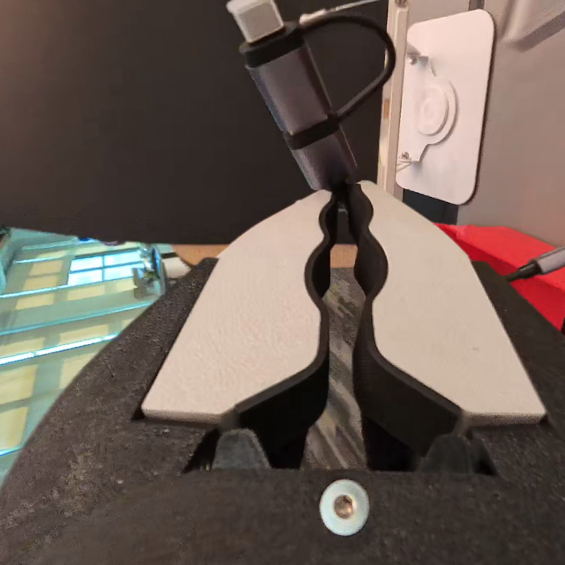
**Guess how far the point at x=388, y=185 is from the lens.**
39.0 cm

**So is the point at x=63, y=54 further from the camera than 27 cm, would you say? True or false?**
true

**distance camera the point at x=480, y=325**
7.6 cm

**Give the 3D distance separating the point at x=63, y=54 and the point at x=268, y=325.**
43.1 cm

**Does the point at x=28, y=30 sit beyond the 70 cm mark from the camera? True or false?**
false

